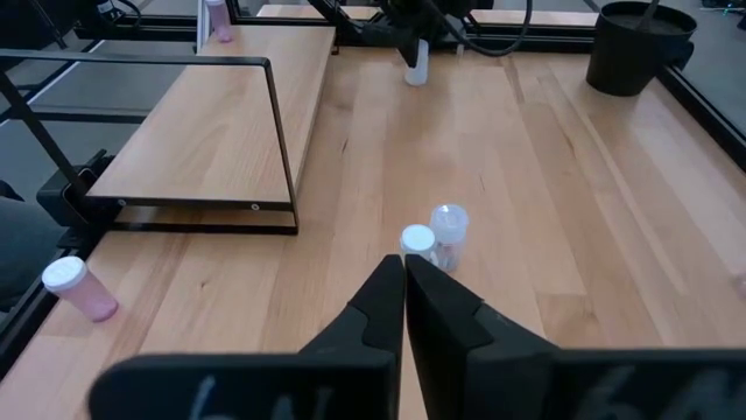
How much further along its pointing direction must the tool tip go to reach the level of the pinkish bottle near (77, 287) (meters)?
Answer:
That'd be 0.148 m.
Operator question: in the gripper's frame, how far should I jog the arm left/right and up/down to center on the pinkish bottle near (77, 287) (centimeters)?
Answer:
Move the gripper 23.6 cm left and 10.0 cm down.
